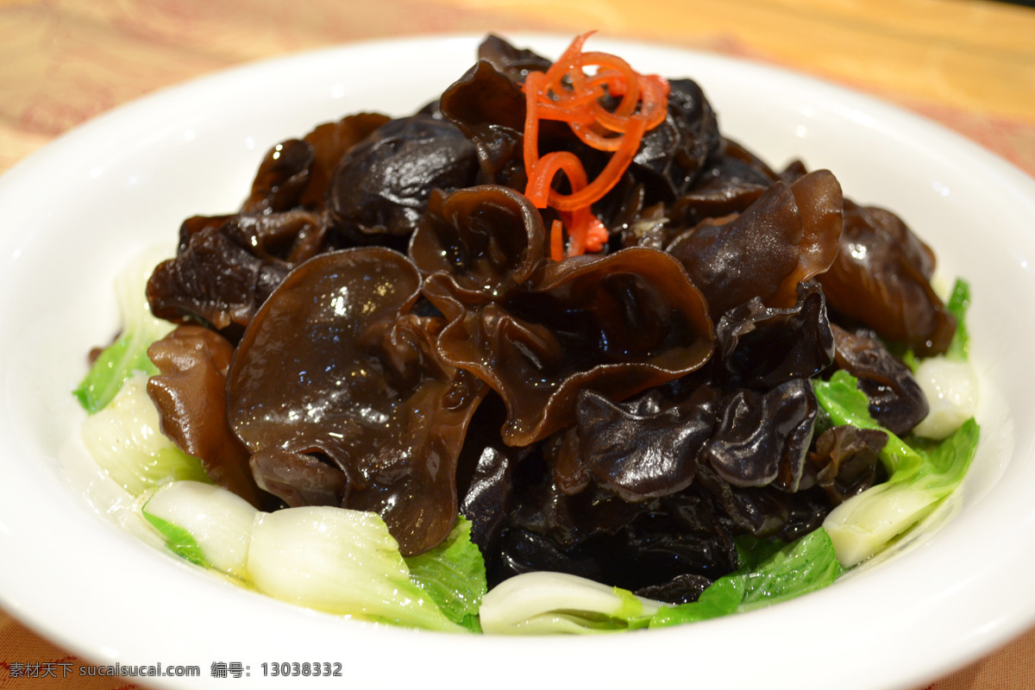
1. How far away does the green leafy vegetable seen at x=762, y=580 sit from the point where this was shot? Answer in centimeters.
Approximately 21.9 centimeters.
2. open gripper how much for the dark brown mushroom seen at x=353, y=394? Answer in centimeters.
That'd be about 4.6 centimeters.
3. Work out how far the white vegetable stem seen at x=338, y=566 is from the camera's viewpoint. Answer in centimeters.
It's roughly 20.8 centimeters from the lens.
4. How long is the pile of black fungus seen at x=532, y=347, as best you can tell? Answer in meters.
That's around 0.166 meters.
